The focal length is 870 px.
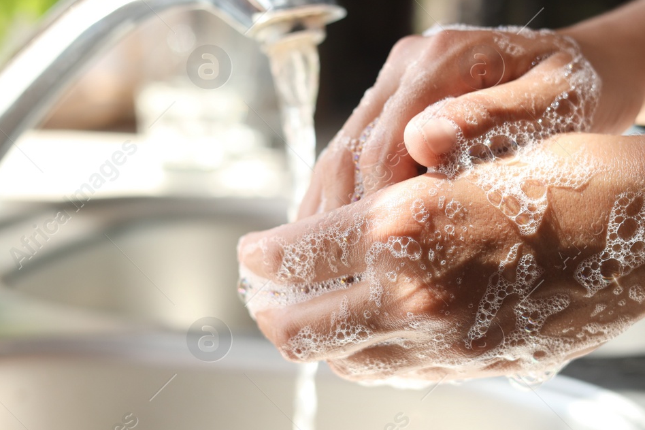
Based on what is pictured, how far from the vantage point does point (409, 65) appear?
440mm

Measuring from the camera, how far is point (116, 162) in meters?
1.15

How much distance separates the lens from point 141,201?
970mm

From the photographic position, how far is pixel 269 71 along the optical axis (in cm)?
157

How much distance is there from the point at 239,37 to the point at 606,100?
1.17m

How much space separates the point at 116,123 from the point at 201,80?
0.31m

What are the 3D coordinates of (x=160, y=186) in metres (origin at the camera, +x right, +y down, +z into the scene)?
(-0.20, -0.04, 1.06)

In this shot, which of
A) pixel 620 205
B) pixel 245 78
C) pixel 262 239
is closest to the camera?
pixel 620 205

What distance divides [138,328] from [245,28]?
0.27 meters

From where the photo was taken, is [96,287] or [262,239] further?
[96,287]

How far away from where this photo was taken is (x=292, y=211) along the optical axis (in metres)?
0.58

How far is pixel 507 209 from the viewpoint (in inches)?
14.1

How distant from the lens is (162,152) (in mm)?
1208

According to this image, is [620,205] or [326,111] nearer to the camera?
[620,205]

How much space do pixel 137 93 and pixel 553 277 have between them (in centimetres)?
133

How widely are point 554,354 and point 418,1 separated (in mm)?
1558

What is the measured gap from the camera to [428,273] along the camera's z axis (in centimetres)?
36

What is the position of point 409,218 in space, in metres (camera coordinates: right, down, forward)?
(0.04, 0.00, 0.36)

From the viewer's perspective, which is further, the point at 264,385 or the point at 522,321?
the point at 264,385

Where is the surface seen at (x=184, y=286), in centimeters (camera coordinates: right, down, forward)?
(-15, 8, 97)

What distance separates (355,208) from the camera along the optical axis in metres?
0.39

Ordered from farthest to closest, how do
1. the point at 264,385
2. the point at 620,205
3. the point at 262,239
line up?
the point at 264,385, the point at 262,239, the point at 620,205

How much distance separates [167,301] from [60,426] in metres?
0.34
